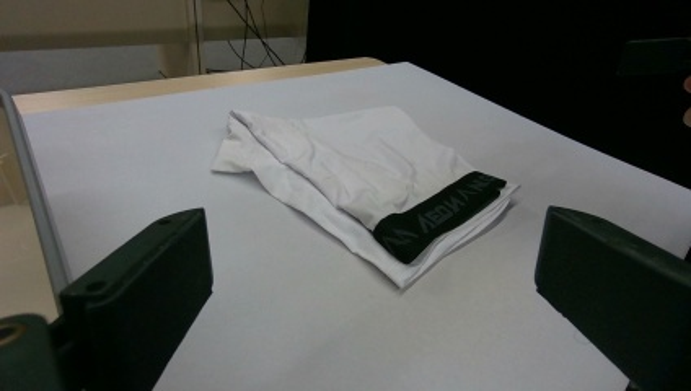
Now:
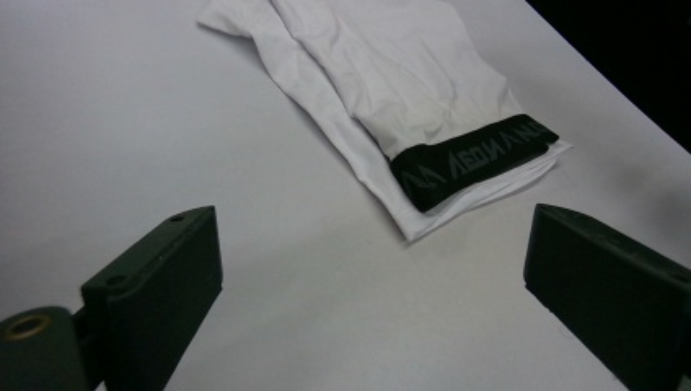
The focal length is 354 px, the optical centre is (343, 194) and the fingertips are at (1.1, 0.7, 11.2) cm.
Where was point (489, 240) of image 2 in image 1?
[470, 274]
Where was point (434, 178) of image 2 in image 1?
[408, 236]
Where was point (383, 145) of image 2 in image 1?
[365, 222]
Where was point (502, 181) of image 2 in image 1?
[468, 226]
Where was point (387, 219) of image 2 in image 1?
[380, 275]
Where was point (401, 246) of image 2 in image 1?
[397, 294]
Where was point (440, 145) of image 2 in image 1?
[410, 211]
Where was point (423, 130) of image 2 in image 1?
[393, 203]
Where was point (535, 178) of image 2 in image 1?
[495, 217]
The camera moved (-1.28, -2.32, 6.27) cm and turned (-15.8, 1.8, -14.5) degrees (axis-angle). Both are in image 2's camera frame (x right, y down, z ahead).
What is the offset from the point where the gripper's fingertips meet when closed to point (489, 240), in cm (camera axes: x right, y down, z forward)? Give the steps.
Match in image 1: (470, 274)
Lens distortion: small
With the camera's turn undone = (470, 274) rotated by (15.8, -1.8, 14.5) degrees = (443, 202)
Parallax in x = 443 - 489 = -46 px
Pixels from centre = 443 - 343 = 100 px
Depth = (focal length × move right - pixels from centre × move ahead) / parallax = (354 × (-1.28) - 100 × 6.27) / (-46) = (-453.12 - 627) / (-46) = -1080.12 / (-46) = 23.5 cm
Right of the camera = (x - centre x) × depth / focal length = (489 - 343) × 23.5 / 354 = 9.7 cm
Down from the camera = (y - centre y) × depth / focal length = (240 - 194) × 23.5 / 354 = 3.1 cm
Offset = (right, down, depth) - fingertips = (9.7, 3.1, 23.5) - (1.1, 0.7, 11.2) = (8.6, 2.4, 12.3) cm
Would the fingertips close on that exact spot? no
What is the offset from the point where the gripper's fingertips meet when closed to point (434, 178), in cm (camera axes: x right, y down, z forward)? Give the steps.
Match in image 1: (408, 236)
Lens distortion: small
With the camera's turn undone = (408, 236) rotated by (15.8, -1.8, 14.5) degrees = (396, 152)
Parallax in x = 396 - 434 = -38 px
Pixels from centre = 396 - 343 = 53 px
Depth = (focal length × move right - pixels from centre × move ahead) / parallax = (354 × (-1.28) - 53 × 6.27) / (-38) = (-453.12 - 332.31) / (-38) = -785.43 / (-38) = 20.7 cm
Right of the camera = (x - centre x) × depth / focal length = (434 - 343) × 20.7 / 354 = 5.3 cm
Down from the camera = (y - centre y) × depth / focal length = (178 - 194) × 20.7 / 354 = -0.9 cm
Offset = (right, down, depth) - fingertips = (5.3, -0.9, 20.7) - (1.1, 0.7, 11.2) = (4.2, -1.6, 9.5) cm
Would the fingertips close on that exact spot? no
